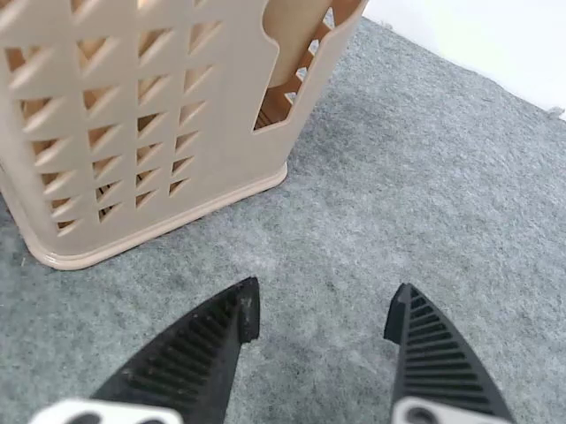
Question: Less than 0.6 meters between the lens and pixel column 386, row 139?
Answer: Yes

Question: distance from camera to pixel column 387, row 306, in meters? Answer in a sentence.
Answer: The estimated depth of pixel column 387, row 306 from the camera is 0.210 meters.

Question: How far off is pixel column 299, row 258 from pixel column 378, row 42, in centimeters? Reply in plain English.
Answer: Straight-line distance, pixel column 378, row 42 to pixel column 299, row 258: 21.4 centimeters.

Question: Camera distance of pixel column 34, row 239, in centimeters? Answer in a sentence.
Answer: Pixel column 34, row 239 sits 17.6 centimeters from the camera.

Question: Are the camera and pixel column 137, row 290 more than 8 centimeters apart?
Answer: Yes

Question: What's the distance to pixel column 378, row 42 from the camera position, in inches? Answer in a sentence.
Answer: The estimated depth of pixel column 378, row 42 from the camera is 13.0 inches.

